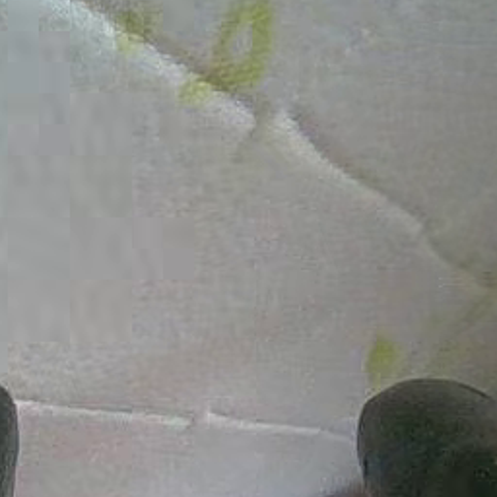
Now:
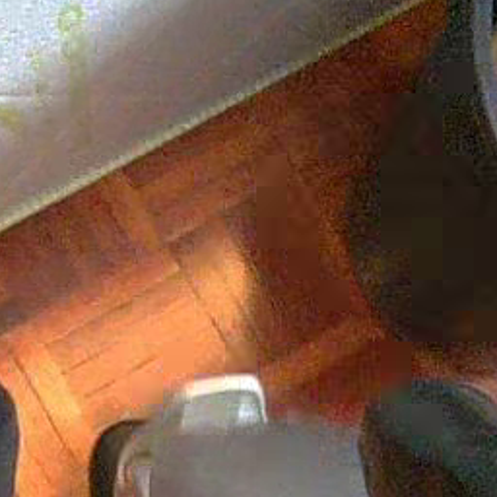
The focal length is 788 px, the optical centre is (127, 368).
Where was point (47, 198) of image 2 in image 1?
out of view
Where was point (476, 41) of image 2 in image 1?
out of view
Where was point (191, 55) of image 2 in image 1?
out of view
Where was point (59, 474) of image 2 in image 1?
out of view
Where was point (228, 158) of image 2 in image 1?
out of view
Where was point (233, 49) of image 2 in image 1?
out of view
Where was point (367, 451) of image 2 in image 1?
on the gripper
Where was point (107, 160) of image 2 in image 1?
out of view
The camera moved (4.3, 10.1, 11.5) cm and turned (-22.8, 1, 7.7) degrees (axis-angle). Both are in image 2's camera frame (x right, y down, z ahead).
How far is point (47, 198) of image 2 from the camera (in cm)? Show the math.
Match in image 1: out of view, so can't triangulate
Estimated depth ≈ 61.9 cm
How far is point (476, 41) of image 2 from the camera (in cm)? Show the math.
Match in image 1: out of view, so can't triangulate
Estimated depth ≈ 33.0 cm
